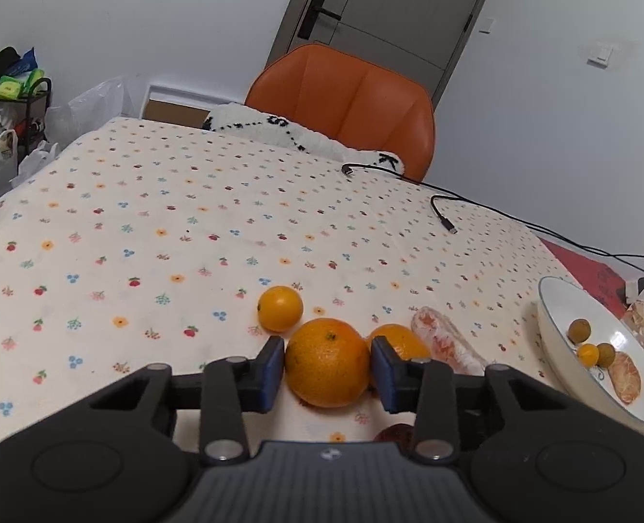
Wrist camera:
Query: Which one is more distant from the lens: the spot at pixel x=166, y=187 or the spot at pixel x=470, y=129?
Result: The spot at pixel x=470, y=129.
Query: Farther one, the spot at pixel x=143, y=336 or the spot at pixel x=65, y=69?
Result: The spot at pixel x=65, y=69.
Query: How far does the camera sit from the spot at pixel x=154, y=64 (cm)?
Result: 127.7 cm.
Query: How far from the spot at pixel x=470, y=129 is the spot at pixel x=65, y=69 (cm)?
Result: 186.8 cm.
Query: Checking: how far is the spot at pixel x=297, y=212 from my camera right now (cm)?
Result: 31.9 cm.
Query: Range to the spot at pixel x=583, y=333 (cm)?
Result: 28.5 cm.
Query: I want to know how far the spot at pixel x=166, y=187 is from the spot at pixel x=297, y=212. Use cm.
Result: 11.8 cm.
